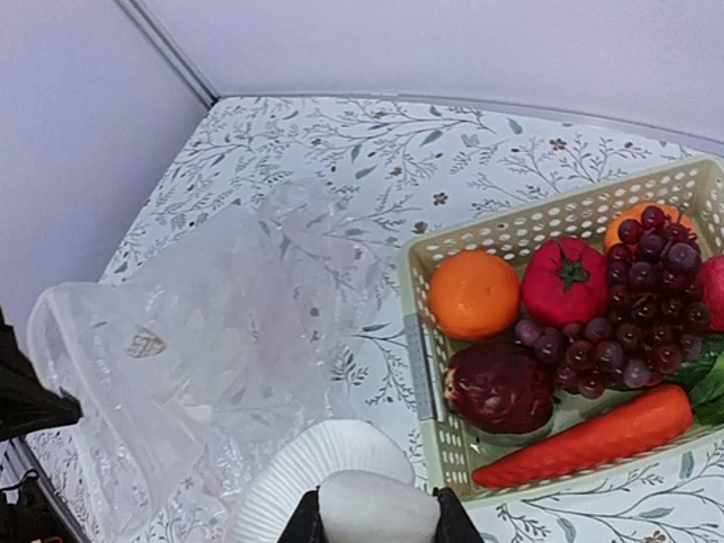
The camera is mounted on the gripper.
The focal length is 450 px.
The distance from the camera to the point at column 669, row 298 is 0.26 m.
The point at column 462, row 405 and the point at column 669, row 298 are 0.17 m apart.
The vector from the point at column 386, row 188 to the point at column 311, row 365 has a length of 0.22 m.
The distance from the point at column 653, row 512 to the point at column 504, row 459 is 0.13 m.
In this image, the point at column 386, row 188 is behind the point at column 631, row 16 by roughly 0.18 m.
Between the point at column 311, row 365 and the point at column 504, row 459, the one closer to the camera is the point at column 504, row 459.
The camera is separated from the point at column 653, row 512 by 0.26 m.
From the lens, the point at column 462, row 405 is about 0.29 m away.
